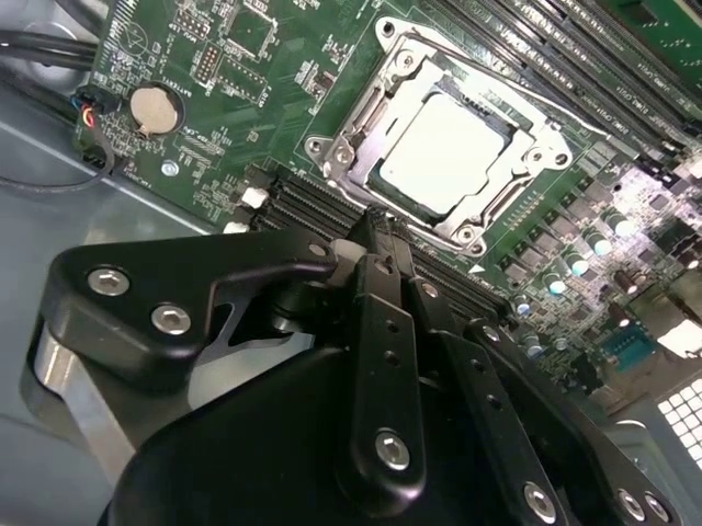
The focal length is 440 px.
Determine whether the cpu cover at (359, 129) is located at a distance greater than 3 inches from the camera. Answer yes or no.
=> Yes.
Which is closer: the spot at (402, 250), the spot at (648, 232)?
=> spot at (402, 250)
How far is the coin battery at (155, 109) from me, looking through this camera? Report lengths in inches. Just the number.
=> 7.2
Need the farther of the thin lever rod at (514, 83) and the spot at (241, 420) from the camera.
=> thin lever rod at (514, 83)
Compare the depth of the spot at (645, 45) and the spot at (512, 258). Which is farther?
=> spot at (512, 258)
The spot at (125, 101) — depth? Report lengths in inches. Just the number.
=> 7.4
